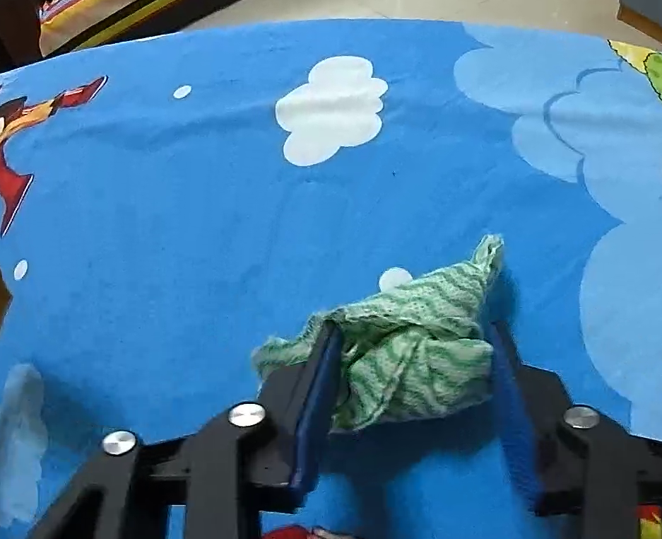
What is the distance between the camera and pixel 486,446?
12.1 cm.
closest to cam between pixel 605,370 and pixel 229,429?
Pixel 229,429.
Is the distance from the camera to pixel 313,430 greater than the distance to pixel 210,72? Answer yes or no.
No.
Which has the larger depth value, pixel 487,352 or pixel 149,149?
Pixel 149,149.
Length of the straight line joining pixel 313,430 and pixel 149,149?
19.9 cm.
